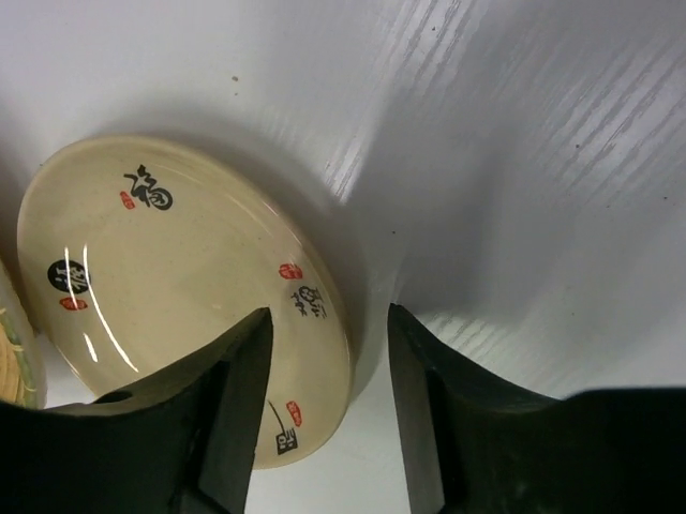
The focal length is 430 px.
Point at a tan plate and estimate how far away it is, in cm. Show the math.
Pixel: (173, 245)
Edge pixels: (20, 215), (352, 366)
Size in pixels = sqrt((352 - 20)**2 + (366 - 215)**2) = 365 px
Real size ~ 14.6 cm
Depth = focal length * real size / size in pixels = 430 * 14.6 / 365 = 17.2 cm
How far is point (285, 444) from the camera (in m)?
0.185
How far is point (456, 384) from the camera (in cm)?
8.0
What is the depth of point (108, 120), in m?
0.154
